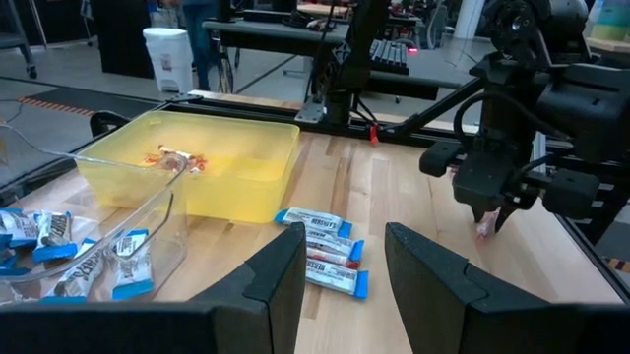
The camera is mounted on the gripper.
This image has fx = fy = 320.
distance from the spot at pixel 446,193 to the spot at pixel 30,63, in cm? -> Best guess: 464.0 cm.
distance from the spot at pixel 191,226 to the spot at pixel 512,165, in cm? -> Best guess: 36.8 cm.
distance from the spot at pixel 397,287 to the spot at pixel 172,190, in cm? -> Best guess: 24.3 cm.
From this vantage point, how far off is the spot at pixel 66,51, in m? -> Around 4.642 m.
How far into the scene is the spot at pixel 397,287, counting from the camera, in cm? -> Roughly 9.4 cm from the viewpoint.
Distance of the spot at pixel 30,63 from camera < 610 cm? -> yes
